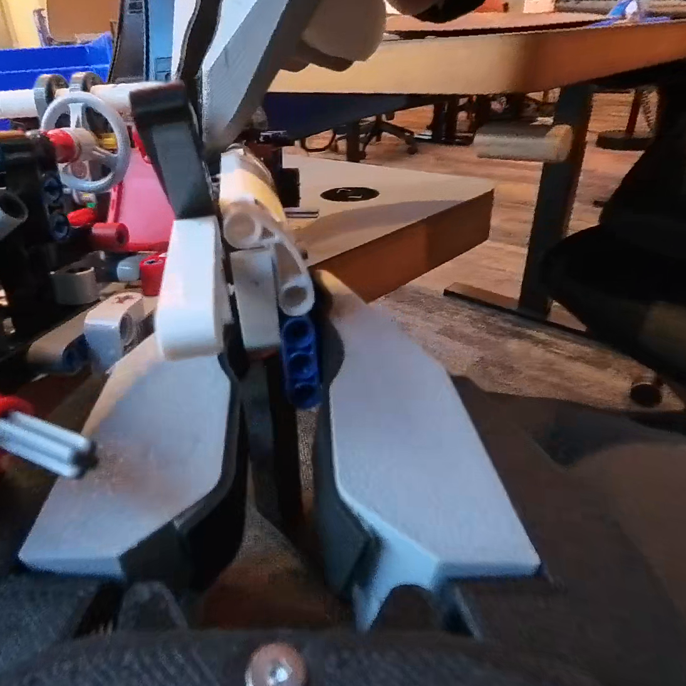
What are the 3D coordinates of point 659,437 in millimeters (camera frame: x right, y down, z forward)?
(160, 48, 288)

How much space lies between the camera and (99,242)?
121 millimetres

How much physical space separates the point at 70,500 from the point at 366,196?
0.867ft

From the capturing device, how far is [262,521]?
0.924 meters

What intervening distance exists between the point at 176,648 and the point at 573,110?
1409 mm

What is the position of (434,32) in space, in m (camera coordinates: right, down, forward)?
(0.071, -0.256, 0.418)

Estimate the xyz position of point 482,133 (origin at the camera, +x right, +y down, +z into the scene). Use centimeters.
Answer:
(10.3, -16.2, 39.8)

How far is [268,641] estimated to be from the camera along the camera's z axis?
53mm

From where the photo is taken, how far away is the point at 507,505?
0.075 meters

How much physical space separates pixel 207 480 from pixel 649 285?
29.88 inches

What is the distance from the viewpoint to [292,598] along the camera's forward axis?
0.505m

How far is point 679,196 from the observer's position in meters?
0.639

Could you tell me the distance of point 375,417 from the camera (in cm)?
8.7

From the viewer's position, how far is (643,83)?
78.5cm

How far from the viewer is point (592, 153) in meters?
3.290
